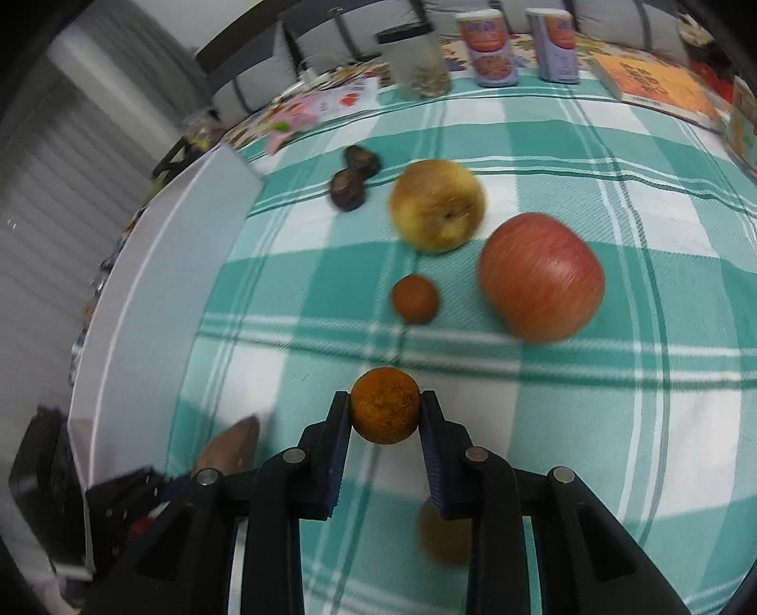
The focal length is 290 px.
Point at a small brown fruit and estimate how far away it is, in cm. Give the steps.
Location: (414, 299)
Edges: (400, 280), (432, 319)
Size in pixels = √((432 − 400)² + (319 − 280)²) = 50 px
Real size ≈ 3.1 cm
Distance = focal length × real size / size in pixels = 290 × 3.1 / 50 = 18.0 cm
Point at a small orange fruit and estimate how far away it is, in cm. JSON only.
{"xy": [385, 406], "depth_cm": 11.3}
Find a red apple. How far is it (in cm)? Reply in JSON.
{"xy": [541, 276], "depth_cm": 10.9}
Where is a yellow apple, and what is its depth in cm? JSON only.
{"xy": [437, 204], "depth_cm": 16.0}
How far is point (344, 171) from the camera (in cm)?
25.7
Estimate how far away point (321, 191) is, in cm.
30.6
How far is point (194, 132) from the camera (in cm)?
104.0
